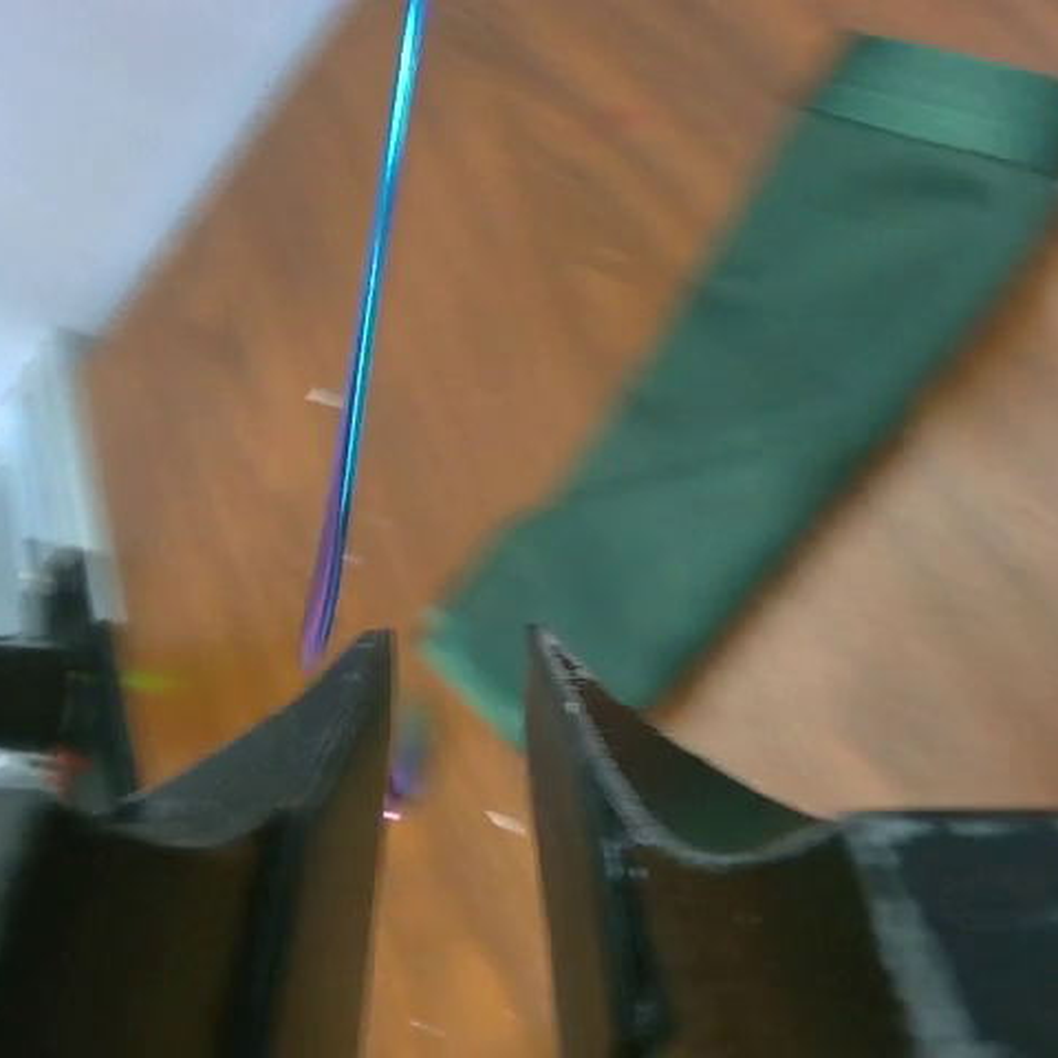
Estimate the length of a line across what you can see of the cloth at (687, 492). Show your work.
Physical size ≈ 24.1 cm
Edge pixels: (508, 737), (999, 67)
Size in the image = √((999 − 508)² + (737 − 67)²) = 831 px
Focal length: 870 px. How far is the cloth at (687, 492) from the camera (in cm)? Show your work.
Distance = focal length × physical size ÷ size in the image = 870 × 24.1 ÷ 831 = 25.2 cm
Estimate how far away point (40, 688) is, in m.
0.508
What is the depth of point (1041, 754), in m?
0.223
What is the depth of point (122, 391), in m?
0.597
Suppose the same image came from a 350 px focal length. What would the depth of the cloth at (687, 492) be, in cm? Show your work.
Distance = focal length × physical size ÷ size in the image = 350 × 24.1 ÷ 831 = 10.2 cm
